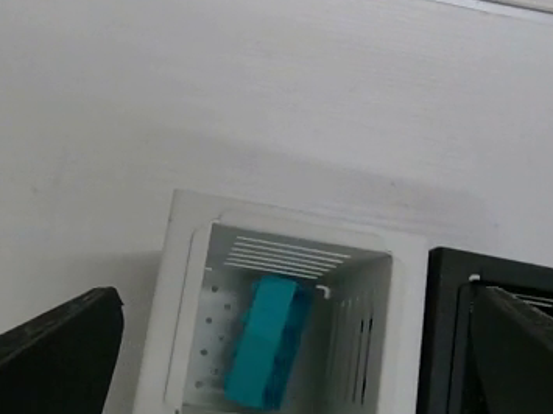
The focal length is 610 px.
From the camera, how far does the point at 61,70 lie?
1.260 feet

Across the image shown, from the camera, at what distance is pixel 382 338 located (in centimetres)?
24.2

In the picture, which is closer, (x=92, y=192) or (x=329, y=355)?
(x=329, y=355)

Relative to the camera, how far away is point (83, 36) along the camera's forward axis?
392 mm

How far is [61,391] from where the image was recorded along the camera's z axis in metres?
0.117

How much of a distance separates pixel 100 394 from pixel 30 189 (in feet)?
0.828

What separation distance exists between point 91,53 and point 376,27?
0.192 meters

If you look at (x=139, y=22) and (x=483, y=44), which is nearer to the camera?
(x=139, y=22)

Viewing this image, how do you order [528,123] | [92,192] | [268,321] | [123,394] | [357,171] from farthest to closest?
[528,123], [357,171], [92,192], [123,394], [268,321]

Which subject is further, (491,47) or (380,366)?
(491,47)

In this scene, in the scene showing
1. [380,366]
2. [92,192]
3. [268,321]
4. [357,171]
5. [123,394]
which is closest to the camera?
[380,366]

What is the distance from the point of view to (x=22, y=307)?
0.344 m

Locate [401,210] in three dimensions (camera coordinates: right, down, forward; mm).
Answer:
(82, 3, 395)

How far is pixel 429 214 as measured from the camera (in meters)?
0.398

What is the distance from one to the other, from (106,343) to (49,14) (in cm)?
31.0

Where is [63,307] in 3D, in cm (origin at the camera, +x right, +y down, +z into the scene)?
(-4.5, 2.1, 13.1)

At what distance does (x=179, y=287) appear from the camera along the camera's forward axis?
0.762 feet

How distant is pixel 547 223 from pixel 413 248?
0.674 feet

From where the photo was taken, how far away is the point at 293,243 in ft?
0.828

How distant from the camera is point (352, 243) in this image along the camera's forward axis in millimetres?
247

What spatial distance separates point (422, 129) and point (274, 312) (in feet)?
0.593

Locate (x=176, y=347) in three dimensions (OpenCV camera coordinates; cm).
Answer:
(-3.6, 5.2, 22.5)
